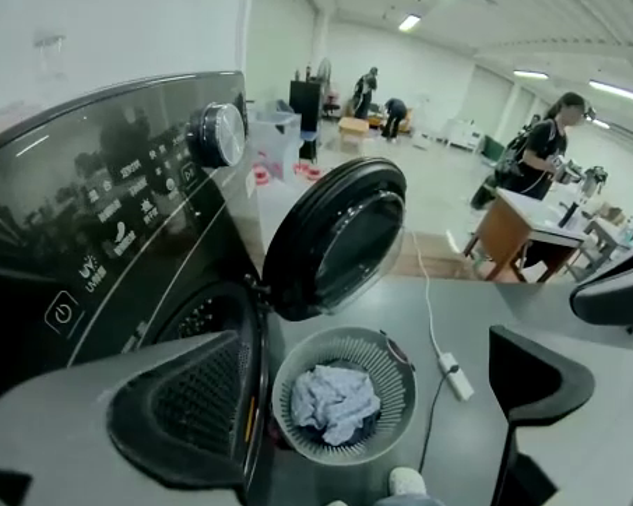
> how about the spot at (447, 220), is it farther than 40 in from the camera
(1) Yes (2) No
(1)
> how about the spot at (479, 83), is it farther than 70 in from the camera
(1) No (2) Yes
(2)
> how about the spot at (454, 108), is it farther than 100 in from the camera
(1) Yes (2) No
(1)
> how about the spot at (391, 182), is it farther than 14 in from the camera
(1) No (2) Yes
(2)
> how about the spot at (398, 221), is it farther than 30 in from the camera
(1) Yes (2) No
(2)
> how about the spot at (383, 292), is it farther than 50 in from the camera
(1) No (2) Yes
(1)
